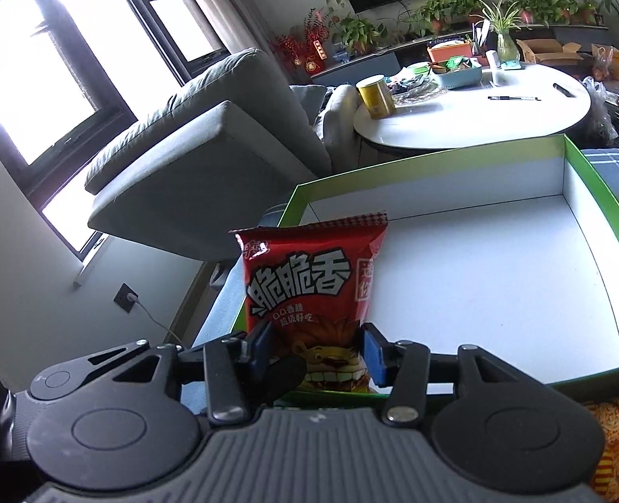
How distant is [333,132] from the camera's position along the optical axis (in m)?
0.698

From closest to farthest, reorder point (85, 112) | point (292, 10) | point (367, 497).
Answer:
point (367, 497) < point (85, 112) < point (292, 10)

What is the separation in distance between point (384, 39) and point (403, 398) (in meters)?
2.351

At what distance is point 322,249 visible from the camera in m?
0.121

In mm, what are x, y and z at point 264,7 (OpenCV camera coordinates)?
(-368, -1918, 1713)

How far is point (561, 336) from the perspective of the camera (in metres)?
0.135

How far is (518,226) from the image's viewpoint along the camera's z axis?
0.694 ft

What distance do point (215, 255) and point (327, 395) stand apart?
81.7cm

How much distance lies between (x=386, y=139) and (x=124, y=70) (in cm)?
140.7

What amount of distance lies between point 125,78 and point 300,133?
50.05 inches

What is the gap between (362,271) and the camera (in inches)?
4.70

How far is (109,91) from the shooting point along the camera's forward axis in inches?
38.36

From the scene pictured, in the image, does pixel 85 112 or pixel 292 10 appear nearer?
pixel 85 112

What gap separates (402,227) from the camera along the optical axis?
280mm

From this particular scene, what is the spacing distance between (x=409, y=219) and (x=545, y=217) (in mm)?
137

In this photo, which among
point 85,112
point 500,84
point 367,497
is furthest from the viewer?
point 85,112

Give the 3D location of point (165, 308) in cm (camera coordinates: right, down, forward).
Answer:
(-59.2, 23.2, 109.9)

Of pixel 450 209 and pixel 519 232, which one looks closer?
pixel 519 232

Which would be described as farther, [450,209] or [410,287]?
[450,209]

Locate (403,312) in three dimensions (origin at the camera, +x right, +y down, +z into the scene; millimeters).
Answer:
(72, 47, 215)

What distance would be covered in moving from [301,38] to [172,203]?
2029 millimetres

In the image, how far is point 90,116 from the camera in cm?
91.2

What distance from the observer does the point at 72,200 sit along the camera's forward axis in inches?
34.17
